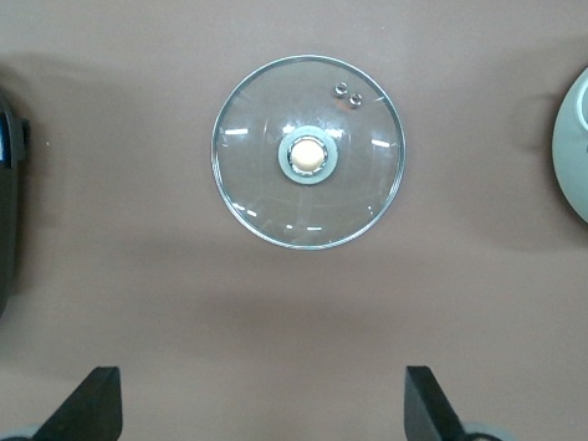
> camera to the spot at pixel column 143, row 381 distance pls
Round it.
The camera is 26 inches from the spot at pixel column 143, row 381.
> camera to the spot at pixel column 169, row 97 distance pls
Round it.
The camera is 23 inches from the spot at pixel column 169, row 97.
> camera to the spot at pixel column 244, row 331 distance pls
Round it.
The camera is 25 inches from the spot at pixel column 244, row 331.
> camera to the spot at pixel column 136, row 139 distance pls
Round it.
The camera is 24 inches from the spot at pixel column 136, row 139.
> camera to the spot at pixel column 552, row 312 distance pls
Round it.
The camera is 25 inches from the spot at pixel column 552, row 312.
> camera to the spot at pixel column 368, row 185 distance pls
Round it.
The camera is 24 inches from the spot at pixel column 368, row 185.
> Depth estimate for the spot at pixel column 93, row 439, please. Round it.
Close to 5 inches.
